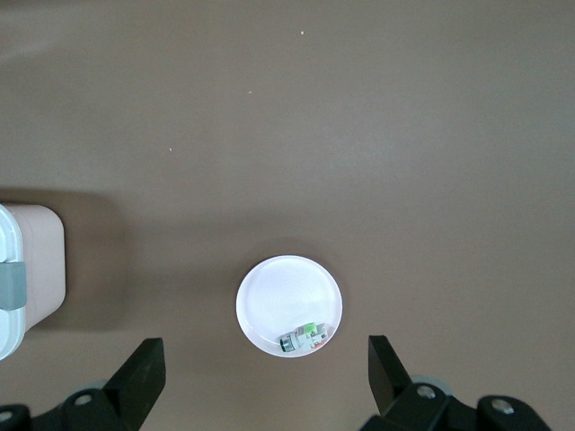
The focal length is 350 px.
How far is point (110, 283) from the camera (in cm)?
62.0
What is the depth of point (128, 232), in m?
0.610
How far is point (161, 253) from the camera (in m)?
0.613
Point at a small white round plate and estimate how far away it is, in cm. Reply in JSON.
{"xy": [288, 292], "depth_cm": 61.2}
